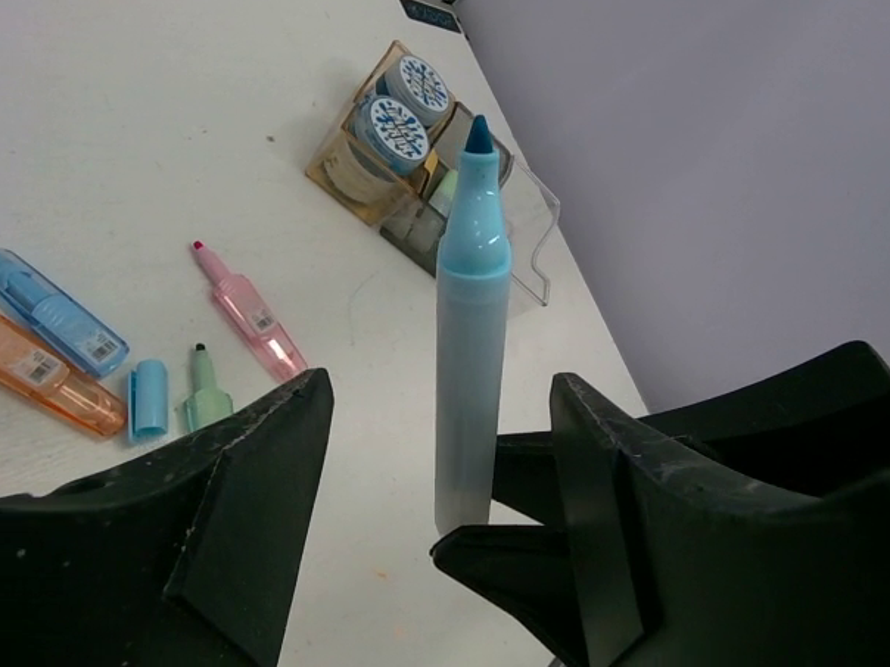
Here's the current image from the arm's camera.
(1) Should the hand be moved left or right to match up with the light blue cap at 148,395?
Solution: left
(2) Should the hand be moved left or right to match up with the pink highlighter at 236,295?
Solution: left
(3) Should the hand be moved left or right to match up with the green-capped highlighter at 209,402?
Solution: left
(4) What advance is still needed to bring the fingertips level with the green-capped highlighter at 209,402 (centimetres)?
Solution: 9.6
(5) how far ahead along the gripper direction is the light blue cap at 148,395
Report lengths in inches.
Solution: 3.3
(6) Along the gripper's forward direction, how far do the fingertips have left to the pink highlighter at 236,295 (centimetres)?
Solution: 17.0
